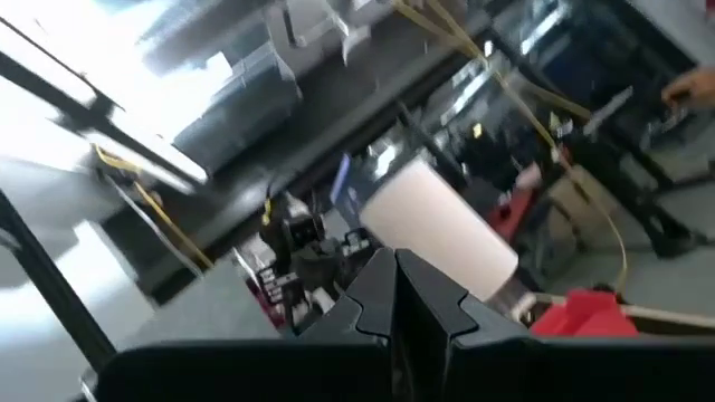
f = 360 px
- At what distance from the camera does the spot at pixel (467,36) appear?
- 386.9 centimetres
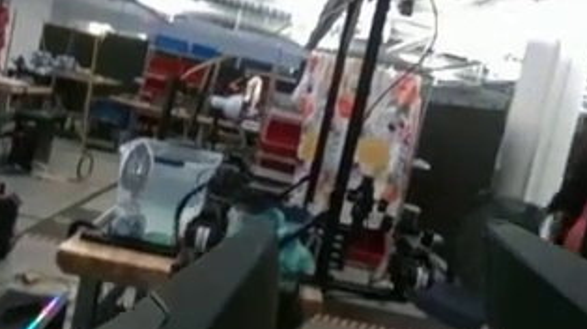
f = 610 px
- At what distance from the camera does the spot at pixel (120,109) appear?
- 586.0 centimetres
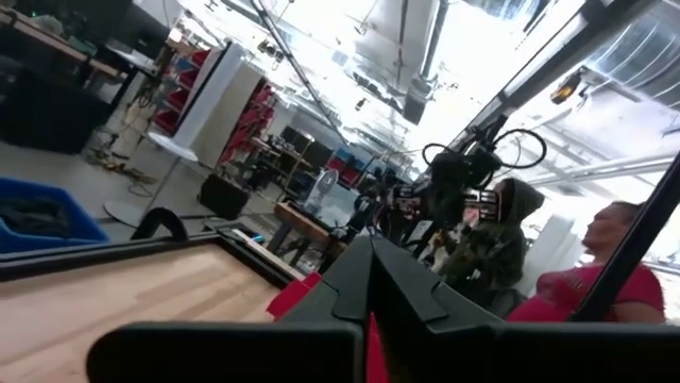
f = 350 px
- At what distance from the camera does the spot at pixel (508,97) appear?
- 272.0 centimetres
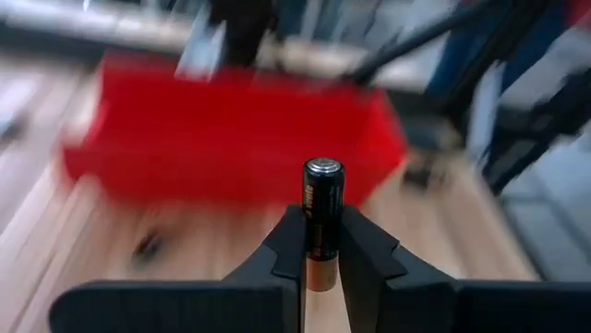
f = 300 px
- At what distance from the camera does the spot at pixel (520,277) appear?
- 34.9 centimetres
